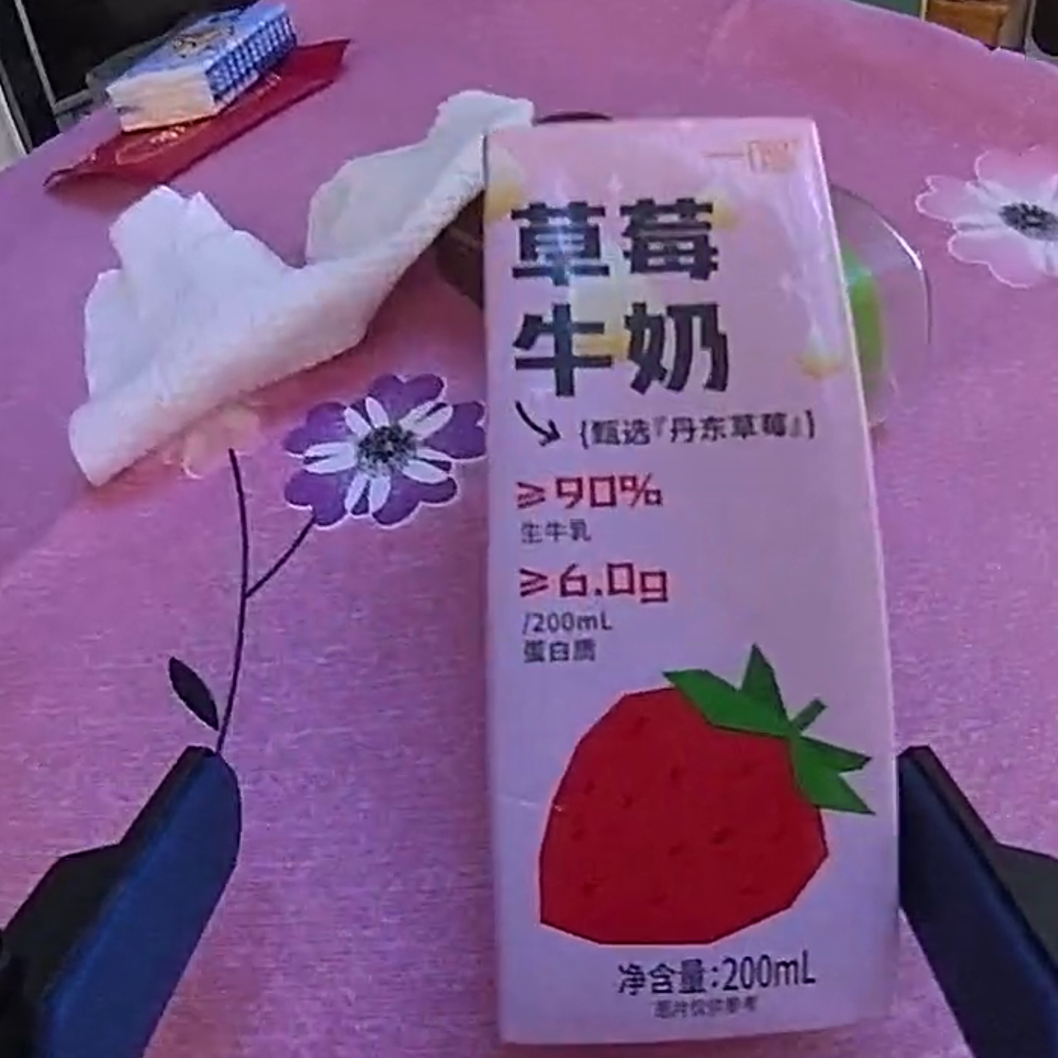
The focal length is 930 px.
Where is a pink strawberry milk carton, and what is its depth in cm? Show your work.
Location: (687, 589)
Edges: (487, 587), (884, 573)
Apparent size = √((884 − 487)² + (587 − 573)²) = 397 px
Real size ≈ 4.7 cm
Depth = focal length × real size ÷ apparent size = 930 × 4.7 ÷ 397 = 11.0 cm
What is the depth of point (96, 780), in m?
0.160
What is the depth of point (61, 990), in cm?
6.6
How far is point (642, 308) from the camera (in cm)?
11.6
